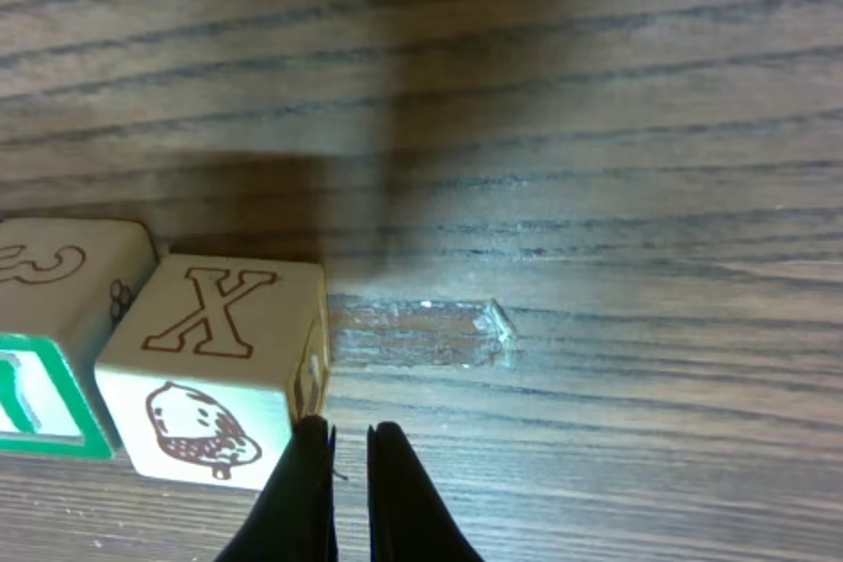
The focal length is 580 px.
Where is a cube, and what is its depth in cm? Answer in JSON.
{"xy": [0, 332], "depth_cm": 8.4}
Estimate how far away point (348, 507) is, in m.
0.067
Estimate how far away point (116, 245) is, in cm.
10.2
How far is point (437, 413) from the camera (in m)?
0.128
